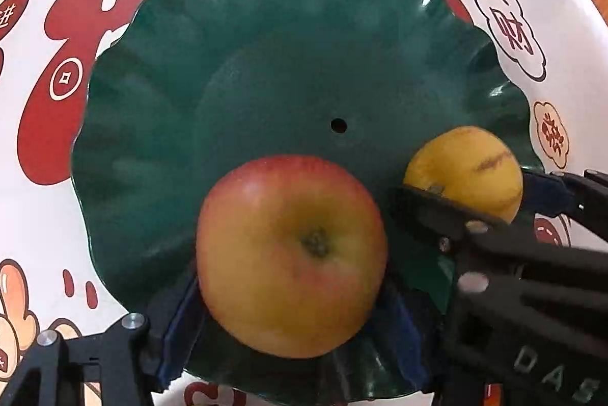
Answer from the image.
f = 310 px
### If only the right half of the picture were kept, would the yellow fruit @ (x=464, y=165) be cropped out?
No.

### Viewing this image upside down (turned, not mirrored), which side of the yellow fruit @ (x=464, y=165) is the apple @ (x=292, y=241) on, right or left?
Right.

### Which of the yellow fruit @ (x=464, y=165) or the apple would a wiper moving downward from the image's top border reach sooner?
The yellow fruit.

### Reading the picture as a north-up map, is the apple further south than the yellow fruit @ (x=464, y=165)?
Yes.

